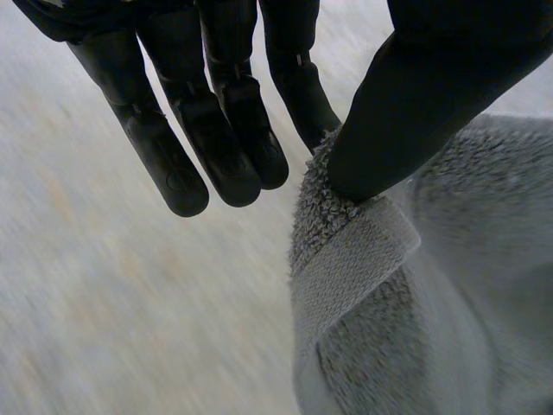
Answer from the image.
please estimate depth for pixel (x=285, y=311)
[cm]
Roughly 52.9 cm.
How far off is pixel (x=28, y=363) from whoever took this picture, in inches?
18.3 in.
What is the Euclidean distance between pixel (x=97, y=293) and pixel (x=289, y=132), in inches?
Somewhere around 16.3 in.
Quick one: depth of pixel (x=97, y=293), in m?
Somewhere near 0.502 m.
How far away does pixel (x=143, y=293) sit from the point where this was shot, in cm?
Pixel (x=143, y=293) sits about 51.0 cm away.
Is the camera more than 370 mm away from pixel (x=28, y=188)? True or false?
True.
